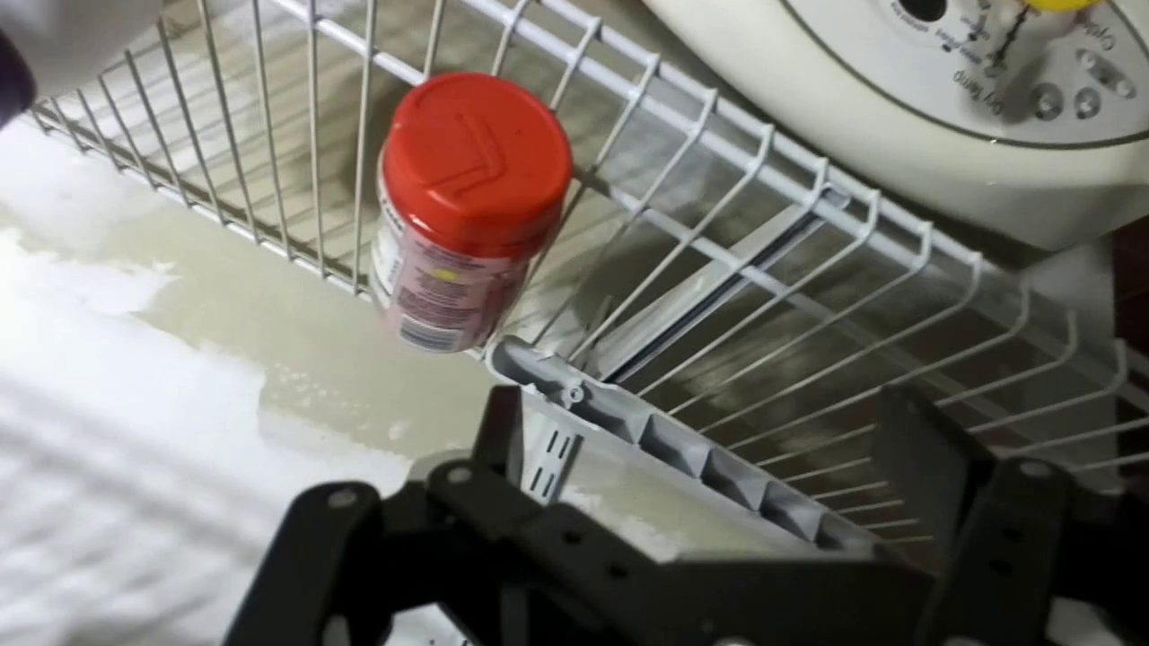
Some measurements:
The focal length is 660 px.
From this photo, how wide is the container at (467, 215)? Answer in a sentence. -> The breadth of the container at (467, 215) is about 6.4 cm.
